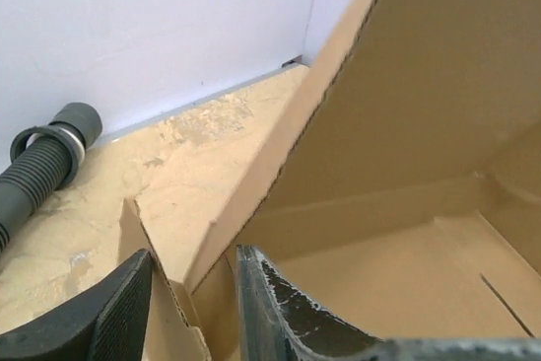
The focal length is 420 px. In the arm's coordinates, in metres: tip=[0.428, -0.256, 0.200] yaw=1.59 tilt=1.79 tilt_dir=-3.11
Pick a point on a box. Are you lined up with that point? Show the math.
Box: pixel (501, 127)
Spot straight below the gripper: below the picture
Offset right in the picture ≈ 0.202 m
Offset up in the picture ≈ 0.148 m
Picture right, in the arm's axes = (cos(yaw), sin(yaw)) = (cos(1.59), sin(1.59)) = (-0.019, 1.000)
Picture up, in the arm's axes = (-sin(yaw), cos(yaw)) = (-1.000, -0.019)
Move = offset right · picture right + offset up · picture up = 0.202 · (-0.019, 1.000) + 0.148 · (-1.000, -0.019) = (-0.152, 0.199) m
New position = tip + move = (0.428, -0.256) + (-0.152, 0.199) = (0.276, -0.057) m
Length of the move = √((-0.152)² + 0.199²) = 0.250 m
Lined up (within 0.02 m)? 0.250 ≥ 0.02, so no
